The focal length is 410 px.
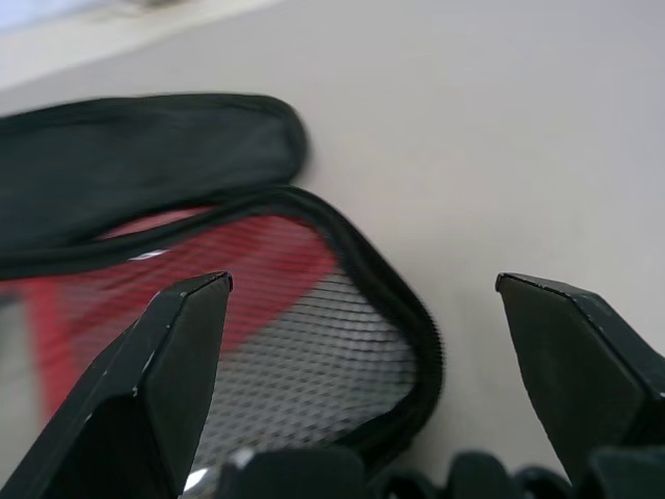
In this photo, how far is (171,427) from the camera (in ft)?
0.210

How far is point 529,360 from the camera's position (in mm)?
87

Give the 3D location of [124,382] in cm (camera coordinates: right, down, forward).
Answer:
(-3.0, 1.9, 5.8)

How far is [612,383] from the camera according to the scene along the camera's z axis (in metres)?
0.063

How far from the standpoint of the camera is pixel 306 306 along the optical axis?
141 millimetres

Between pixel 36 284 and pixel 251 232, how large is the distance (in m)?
0.084

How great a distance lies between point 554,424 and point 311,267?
0.094 m

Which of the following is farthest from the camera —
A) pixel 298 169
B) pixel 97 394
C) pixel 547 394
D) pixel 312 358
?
pixel 298 169

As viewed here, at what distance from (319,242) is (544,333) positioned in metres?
0.090

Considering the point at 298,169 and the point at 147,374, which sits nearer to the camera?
the point at 147,374

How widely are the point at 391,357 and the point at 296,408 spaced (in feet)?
0.104

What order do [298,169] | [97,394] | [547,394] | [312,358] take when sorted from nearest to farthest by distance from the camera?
[97,394] < [547,394] < [312,358] < [298,169]

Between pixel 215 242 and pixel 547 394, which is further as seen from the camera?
pixel 215 242

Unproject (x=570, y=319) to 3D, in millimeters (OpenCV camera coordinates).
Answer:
(43, 12, 73)

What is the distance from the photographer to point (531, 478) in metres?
0.063

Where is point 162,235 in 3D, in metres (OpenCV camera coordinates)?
(-0.067, -0.006, 0.160)

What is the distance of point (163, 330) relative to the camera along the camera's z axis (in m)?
0.067

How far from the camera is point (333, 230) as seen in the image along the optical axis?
0.156m

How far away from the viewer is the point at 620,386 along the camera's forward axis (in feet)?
0.201

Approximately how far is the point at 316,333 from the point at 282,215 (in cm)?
5.5

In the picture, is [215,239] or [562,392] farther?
[215,239]

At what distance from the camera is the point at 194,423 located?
72 mm

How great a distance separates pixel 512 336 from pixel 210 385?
0.069 metres
